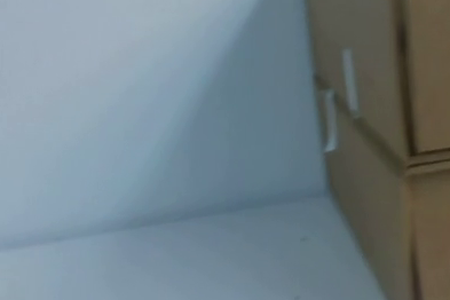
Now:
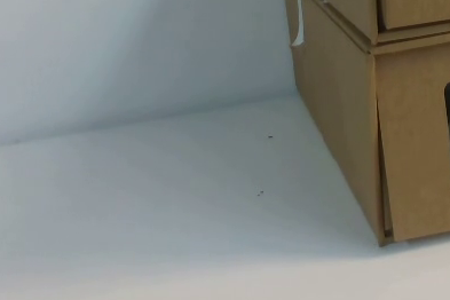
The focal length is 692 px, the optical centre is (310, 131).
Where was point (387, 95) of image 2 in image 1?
[420, 215]
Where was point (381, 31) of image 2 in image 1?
[413, 154]
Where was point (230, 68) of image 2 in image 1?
[265, 170]
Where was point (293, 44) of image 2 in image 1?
[325, 149]
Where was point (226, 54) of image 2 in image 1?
[261, 157]
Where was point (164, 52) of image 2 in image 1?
[202, 155]
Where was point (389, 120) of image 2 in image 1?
[423, 238]
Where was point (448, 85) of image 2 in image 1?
out of view
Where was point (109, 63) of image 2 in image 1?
[150, 167]
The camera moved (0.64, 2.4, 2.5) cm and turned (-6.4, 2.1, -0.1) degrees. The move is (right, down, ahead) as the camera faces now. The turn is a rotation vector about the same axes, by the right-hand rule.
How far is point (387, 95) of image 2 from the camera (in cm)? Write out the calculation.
Same point in image 1: (420, 215)
Lens distortion: small
Without the rotation = (420, 215) rotated by (6.4, -2.1, 0.1) degrees = (393, 137)
Shift in y = 137 - 95 = 42 px
Pixels from centre = 137 - 131 = 6 px
Depth = (focal length * move down - pixels from centre * move ahead) / shift = (692 * 2.4 - 6 * 2.5) / 42 = (1660.8 - 15) / 42 = 1645.8 / 42 = 39.2 cm
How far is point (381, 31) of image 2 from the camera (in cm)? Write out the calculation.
Same point in image 1: (413, 154)
Lens distortion: small
Without the rotation = (413, 154) rotated by (6.4, -2.1, 0.1) degrees = (387, 77)
Shift in y = 77 - 31 = 46 px
Pixels from centre = 77 - 131 = -54 px
Depth = (focal length * move down - pixels from centre * move ahead) / shift = (692 * 2.4 - (-54) * 2.5) / 46 = (1660.8 - (-135)) / 46 = 1795.8 / 46 = 39.0 cm
